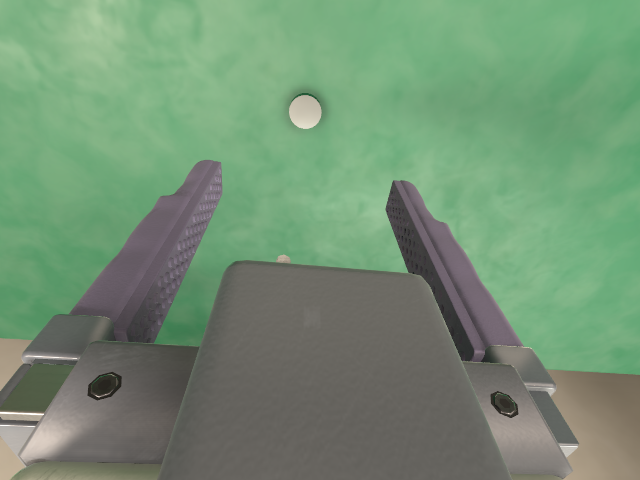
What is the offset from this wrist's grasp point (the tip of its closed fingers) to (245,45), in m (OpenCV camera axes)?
(-0.058, -0.140, 0.126)

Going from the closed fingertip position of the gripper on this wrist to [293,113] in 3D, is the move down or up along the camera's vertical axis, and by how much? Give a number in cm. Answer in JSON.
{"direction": "up", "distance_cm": 9.1}

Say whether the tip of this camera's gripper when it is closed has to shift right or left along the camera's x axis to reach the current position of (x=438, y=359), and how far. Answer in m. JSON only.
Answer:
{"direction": "right", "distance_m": 0.020}

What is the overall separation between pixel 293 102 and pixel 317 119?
2.7 centimetres

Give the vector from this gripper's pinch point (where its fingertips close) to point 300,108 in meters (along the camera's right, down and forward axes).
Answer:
(-0.012, -0.095, 0.147)

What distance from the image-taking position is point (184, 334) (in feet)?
1.633

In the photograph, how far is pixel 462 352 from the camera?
0.088 metres

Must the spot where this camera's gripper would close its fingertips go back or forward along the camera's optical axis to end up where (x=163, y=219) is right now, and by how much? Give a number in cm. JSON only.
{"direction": "back", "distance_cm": 5.5}

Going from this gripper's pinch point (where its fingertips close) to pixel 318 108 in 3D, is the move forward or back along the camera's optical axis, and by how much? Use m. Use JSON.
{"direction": "forward", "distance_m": 0.147}

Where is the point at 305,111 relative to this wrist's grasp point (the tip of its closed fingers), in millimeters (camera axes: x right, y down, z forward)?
(-7, -92, 149)

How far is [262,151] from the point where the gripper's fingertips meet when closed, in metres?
0.197

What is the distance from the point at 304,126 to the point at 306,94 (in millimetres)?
28

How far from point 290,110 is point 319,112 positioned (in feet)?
0.088

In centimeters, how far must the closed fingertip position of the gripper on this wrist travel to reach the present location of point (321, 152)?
19.2

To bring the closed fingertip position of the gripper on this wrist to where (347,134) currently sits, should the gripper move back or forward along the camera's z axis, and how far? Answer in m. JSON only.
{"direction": "forward", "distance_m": 0.172}

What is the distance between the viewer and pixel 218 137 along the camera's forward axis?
1.104 ft

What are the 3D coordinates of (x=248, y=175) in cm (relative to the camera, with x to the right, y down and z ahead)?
(-7.5, -6.8, 36.0)

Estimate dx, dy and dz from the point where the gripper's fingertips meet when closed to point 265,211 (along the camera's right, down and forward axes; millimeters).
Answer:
(-55, -6, 219)

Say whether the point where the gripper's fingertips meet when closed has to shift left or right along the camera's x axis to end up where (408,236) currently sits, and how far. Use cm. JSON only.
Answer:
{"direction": "right", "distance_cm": 4.2}

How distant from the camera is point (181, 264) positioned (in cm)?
11.1
